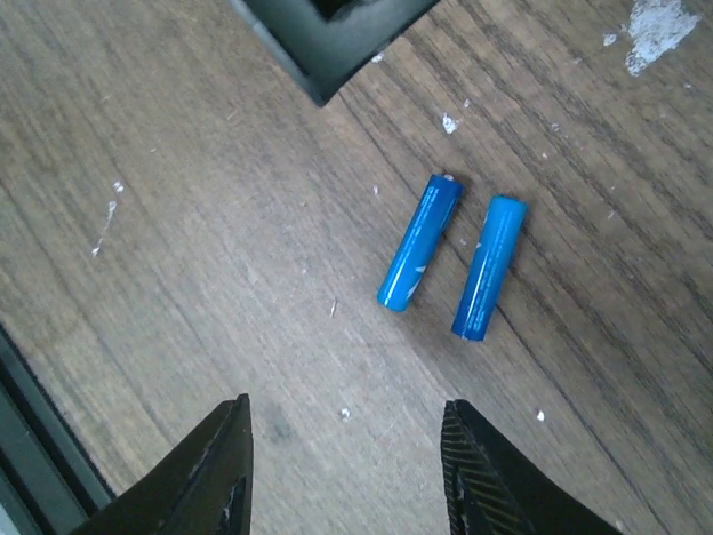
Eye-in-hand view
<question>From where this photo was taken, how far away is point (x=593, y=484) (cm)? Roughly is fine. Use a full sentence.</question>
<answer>The depth of point (x=593, y=484) is 14cm.</answer>
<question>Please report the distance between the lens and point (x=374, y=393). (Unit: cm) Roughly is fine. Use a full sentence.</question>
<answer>The z-distance from the camera to point (x=374, y=393) is 15cm.</answer>
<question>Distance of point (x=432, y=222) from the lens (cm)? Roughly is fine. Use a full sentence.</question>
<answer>The estimated depth of point (x=432, y=222) from the camera is 13cm.</answer>
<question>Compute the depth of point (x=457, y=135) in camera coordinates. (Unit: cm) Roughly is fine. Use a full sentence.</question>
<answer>The z-distance from the camera to point (x=457, y=135) is 14cm.</answer>
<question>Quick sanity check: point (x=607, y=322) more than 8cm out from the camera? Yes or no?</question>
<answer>yes</answer>
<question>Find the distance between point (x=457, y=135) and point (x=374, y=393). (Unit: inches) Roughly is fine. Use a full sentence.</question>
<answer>Point (x=457, y=135) and point (x=374, y=393) are 4in apart.</answer>
